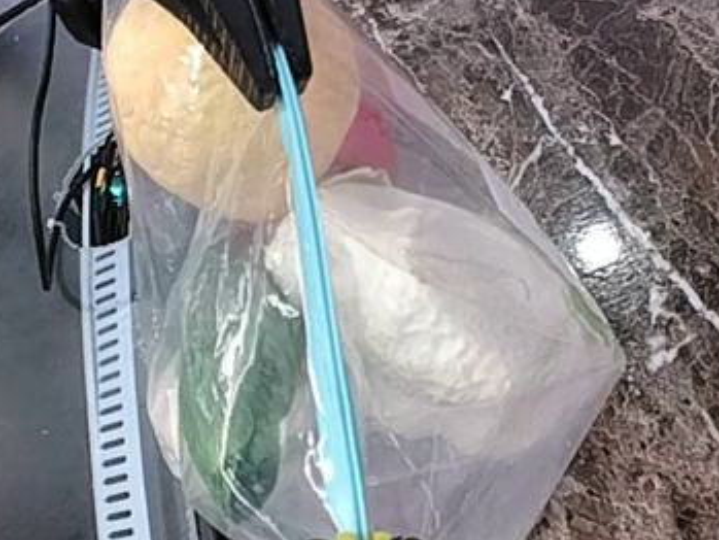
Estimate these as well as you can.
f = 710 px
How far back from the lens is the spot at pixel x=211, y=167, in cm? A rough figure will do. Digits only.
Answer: 17
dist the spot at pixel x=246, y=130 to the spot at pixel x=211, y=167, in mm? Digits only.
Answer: 13
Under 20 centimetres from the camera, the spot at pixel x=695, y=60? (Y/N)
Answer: N
